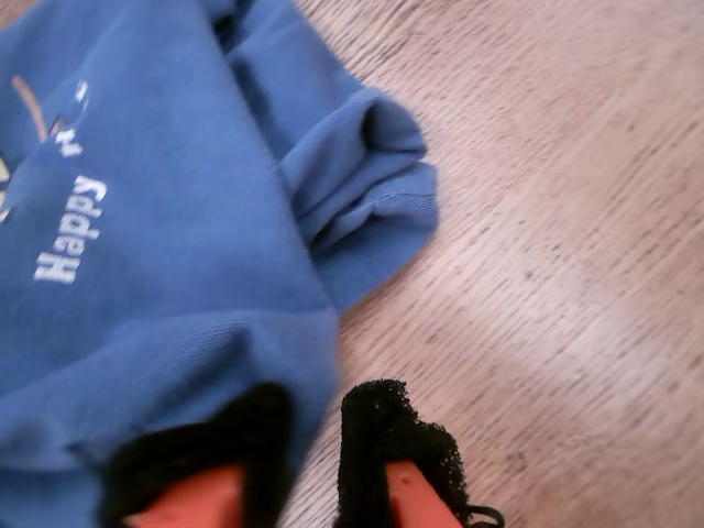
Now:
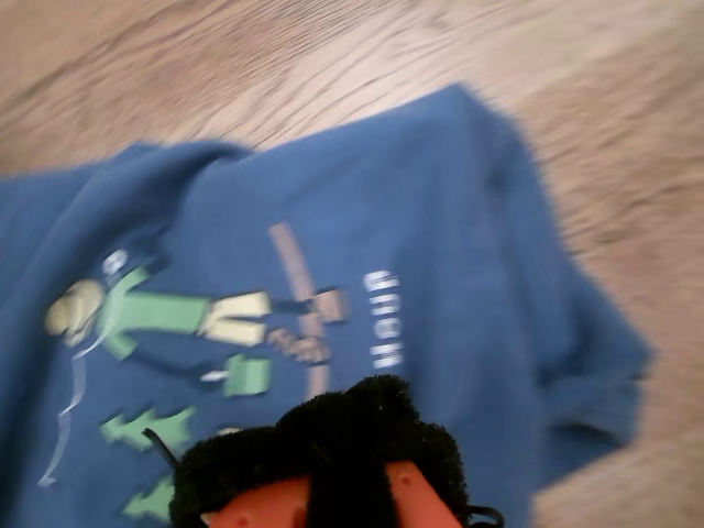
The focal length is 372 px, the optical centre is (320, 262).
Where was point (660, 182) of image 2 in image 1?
out of view
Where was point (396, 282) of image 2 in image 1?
moved
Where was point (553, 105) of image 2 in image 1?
out of view
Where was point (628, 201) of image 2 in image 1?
[400, 14]
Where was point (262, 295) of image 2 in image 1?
moved
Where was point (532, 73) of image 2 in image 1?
out of view
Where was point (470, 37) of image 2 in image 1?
out of view
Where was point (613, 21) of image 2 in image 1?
out of view
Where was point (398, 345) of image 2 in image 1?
moved
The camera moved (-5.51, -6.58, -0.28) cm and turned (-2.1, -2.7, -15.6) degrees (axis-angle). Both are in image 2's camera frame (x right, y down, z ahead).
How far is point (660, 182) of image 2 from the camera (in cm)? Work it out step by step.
Match in image 1: out of view, so can't triangulate
Estimated depth ≈ 14.2 cm
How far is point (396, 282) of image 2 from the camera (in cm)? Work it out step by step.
Match in image 1: it moved, so can't triangulate
Estimated depth ≈ 14.9 cm
